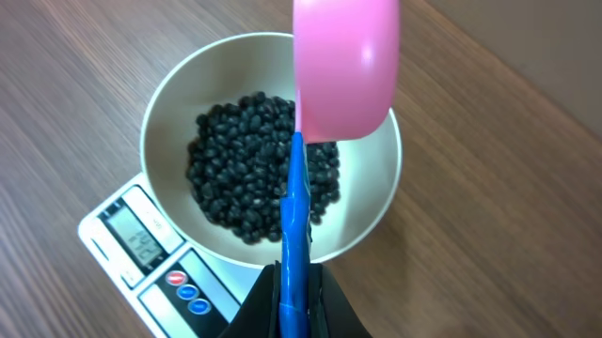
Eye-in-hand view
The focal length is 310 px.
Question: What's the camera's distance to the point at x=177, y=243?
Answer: 24.4 cm

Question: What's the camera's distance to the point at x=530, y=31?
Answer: 34.1 cm

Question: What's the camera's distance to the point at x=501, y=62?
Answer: 38.0 cm

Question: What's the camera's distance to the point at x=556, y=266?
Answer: 29.7 cm

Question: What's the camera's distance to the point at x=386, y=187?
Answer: 20.4 cm

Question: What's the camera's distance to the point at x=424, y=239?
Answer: 29.1 cm

